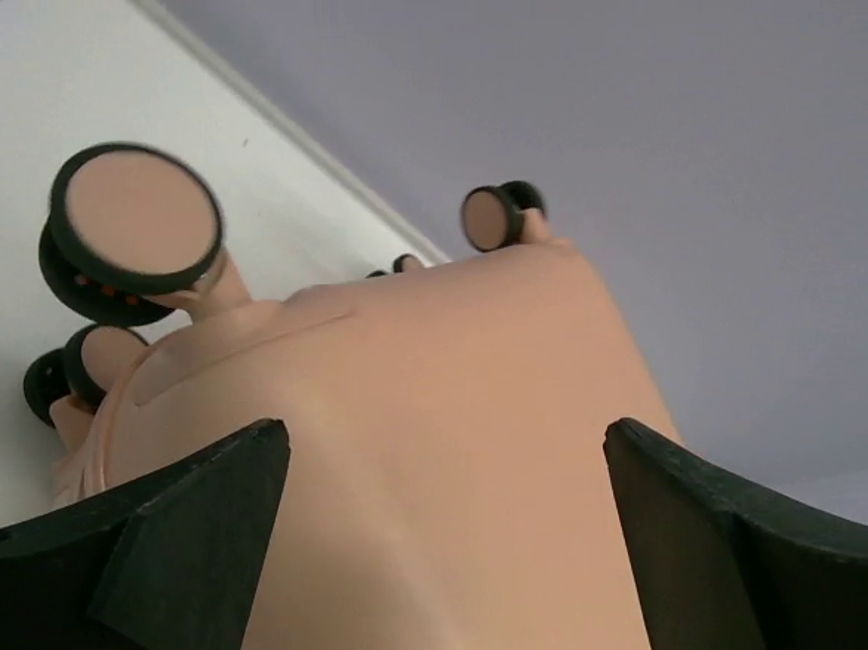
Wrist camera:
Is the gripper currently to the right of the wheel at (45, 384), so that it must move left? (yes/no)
yes
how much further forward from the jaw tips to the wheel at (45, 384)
119 mm
